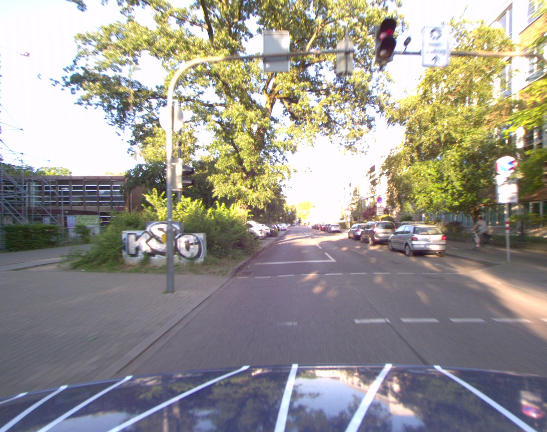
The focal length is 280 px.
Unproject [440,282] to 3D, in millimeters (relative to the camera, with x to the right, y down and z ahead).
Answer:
(5470, 2152, 8481)

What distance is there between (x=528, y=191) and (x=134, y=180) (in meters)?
39.2

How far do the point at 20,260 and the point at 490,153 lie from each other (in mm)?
24211

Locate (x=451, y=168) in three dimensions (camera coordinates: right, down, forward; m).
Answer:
(10.58, -2.83, 15.65)

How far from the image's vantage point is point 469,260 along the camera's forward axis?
42.2 feet

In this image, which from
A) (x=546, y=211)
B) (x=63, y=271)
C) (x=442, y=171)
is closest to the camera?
(x=63, y=271)

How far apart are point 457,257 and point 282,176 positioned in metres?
11.2

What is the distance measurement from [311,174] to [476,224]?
12179 millimetres

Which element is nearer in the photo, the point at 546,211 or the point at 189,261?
the point at 189,261

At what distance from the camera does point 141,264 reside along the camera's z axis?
9360 mm

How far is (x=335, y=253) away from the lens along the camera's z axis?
17.4m

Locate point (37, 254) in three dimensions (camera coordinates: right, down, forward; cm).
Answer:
(-1121, 189, 1418)

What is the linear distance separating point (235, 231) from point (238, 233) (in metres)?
0.16

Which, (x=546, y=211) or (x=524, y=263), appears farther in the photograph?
(x=546, y=211)

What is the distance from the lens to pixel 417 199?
18382mm

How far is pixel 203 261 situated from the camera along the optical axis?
31.1 ft

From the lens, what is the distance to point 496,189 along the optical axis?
9.18 meters

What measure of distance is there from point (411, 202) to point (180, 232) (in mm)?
16268

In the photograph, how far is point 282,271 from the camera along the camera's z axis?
9612 millimetres

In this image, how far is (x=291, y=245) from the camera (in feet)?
64.1

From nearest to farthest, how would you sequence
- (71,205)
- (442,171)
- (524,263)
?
(524,263), (442,171), (71,205)

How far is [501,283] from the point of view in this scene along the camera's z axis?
784 cm
